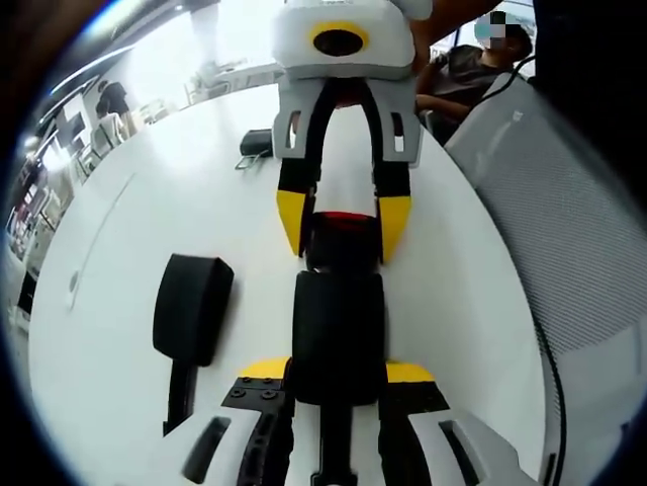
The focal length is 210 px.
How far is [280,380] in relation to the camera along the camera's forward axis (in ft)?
0.26

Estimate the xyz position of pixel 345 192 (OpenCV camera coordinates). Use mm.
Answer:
(10, -62, 194)

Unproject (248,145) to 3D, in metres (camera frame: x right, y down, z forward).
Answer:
(-0.104, -0.138, 0.219)

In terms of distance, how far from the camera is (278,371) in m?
0.09

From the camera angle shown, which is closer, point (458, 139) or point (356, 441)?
point (356, 441)

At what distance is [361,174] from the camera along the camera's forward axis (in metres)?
0.21

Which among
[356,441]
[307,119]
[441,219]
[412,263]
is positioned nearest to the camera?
[356,441]

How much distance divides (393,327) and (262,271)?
0.10 meters

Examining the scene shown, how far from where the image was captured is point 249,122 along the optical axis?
11.66 inches

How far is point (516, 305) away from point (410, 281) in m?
0.11

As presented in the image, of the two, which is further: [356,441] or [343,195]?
[343,195]

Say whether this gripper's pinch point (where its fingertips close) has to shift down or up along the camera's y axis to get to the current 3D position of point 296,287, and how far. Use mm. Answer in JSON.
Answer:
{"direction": "up", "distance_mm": 43}

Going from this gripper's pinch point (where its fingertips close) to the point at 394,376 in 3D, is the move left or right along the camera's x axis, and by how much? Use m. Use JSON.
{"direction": "right", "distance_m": 0.023}

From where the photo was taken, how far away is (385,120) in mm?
116

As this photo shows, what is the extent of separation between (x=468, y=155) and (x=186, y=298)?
0.36 meters

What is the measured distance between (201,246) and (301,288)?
11.2 centimetres

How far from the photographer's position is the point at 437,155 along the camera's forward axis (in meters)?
0.24

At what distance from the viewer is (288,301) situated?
0.459ft

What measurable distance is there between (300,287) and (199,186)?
0.631 feet

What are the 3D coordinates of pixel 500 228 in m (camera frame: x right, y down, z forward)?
(0.202, -0.037, 0.201)

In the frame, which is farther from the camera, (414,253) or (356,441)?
(414,253)

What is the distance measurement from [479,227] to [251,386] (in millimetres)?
226

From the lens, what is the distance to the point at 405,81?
0.10 metres

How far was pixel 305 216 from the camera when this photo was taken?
0.480 ft

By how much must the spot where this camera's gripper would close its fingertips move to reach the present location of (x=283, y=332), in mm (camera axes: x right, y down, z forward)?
(-36, -12, 13)

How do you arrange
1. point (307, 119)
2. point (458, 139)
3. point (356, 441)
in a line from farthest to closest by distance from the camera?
point (458, 139) → point (307, 119) → point (356, 441)

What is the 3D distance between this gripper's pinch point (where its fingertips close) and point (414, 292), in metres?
0.07
